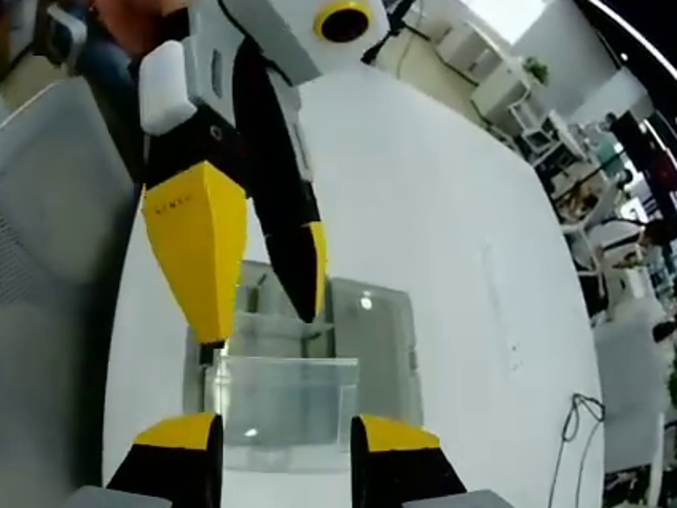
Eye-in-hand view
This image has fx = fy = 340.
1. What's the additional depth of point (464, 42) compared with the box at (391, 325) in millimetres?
3355 mm
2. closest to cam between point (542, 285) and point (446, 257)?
point (446, 257)
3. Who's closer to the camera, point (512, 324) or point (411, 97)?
point (512, 324)
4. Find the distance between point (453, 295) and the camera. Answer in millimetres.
494 mm
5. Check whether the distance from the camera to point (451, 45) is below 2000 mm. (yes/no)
no
